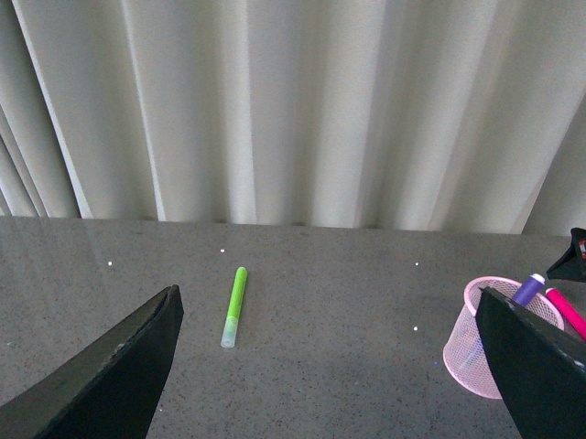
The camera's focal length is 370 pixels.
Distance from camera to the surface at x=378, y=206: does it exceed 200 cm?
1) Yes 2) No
2
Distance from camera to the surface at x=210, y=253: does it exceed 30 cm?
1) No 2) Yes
2
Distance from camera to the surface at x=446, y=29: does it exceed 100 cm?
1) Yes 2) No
2
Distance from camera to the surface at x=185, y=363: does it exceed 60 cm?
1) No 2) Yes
1
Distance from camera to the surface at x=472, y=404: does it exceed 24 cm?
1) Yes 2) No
1
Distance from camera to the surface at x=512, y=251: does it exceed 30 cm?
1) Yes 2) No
1
